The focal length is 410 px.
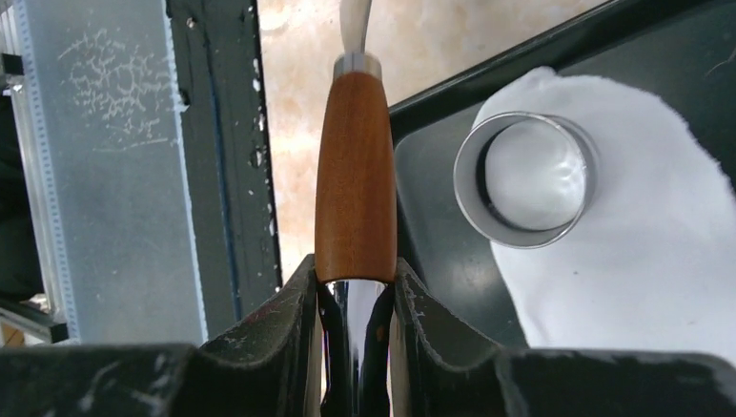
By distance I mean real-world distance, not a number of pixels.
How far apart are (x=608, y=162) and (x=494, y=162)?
61mm

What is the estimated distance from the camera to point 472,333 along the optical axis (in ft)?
0.270

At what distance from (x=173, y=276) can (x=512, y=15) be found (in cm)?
43.1

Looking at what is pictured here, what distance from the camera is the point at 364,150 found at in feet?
0.421

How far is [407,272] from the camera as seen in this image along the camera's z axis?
0.123 metres

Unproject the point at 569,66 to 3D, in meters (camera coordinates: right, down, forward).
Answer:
(0.110, -0.077, 0.221)

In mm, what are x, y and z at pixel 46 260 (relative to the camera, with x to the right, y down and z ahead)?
(-545, 87, 696)

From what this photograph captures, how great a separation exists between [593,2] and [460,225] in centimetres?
14.4

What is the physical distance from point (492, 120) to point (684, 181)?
9.8 centimetres

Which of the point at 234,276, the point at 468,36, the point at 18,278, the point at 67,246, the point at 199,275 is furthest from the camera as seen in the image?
the point at 18,278

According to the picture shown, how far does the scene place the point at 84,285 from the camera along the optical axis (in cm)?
62.2

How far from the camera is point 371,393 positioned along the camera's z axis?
103mm

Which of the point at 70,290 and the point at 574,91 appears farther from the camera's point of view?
the point at 70,290

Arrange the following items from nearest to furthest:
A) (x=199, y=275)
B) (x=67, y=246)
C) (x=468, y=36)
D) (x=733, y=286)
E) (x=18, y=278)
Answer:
1. (x=733, y=286)
2. (x=468, y=36)
3. (x=199, y=275)
4. (x=67, y=246)
5. (x=18, y=278)

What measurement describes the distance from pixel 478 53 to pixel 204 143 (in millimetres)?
277

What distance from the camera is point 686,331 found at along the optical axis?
0.199 metres

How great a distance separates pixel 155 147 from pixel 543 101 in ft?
1.318

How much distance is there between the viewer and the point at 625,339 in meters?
0.216

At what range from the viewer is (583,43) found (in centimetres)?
21.0

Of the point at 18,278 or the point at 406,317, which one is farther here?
the point at 18,278

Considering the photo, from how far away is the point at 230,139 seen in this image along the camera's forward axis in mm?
389

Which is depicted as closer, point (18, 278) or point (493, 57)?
point (493, 57)

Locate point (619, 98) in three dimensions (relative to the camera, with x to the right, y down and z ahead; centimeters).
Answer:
(12.9, -5.6, 20.9)
